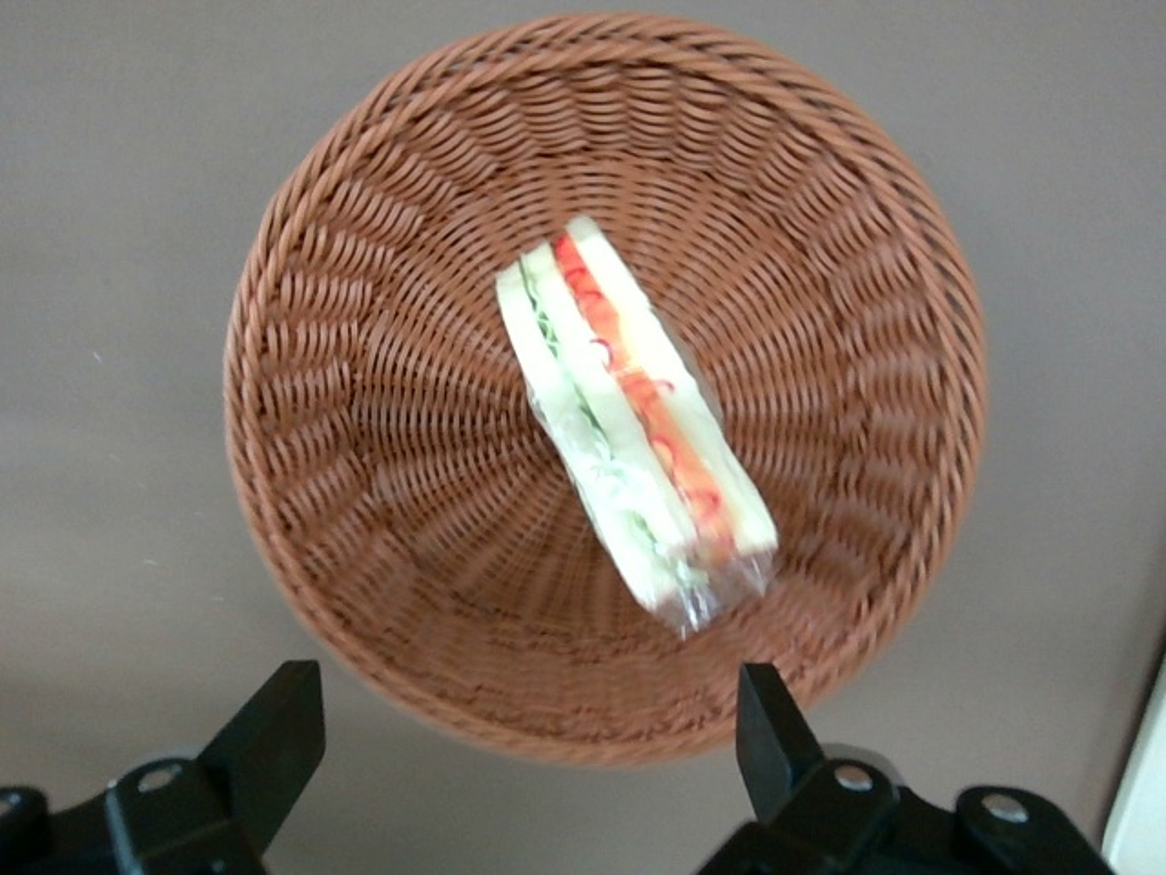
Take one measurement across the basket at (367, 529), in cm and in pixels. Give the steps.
Real size ≈ 28.9 cm
Edge pixels: (225, 389), (984, 389)
Apparent size = 984 - 225 = 759 px
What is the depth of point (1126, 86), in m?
0.30
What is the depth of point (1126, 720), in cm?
35.9
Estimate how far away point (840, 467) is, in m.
0.32
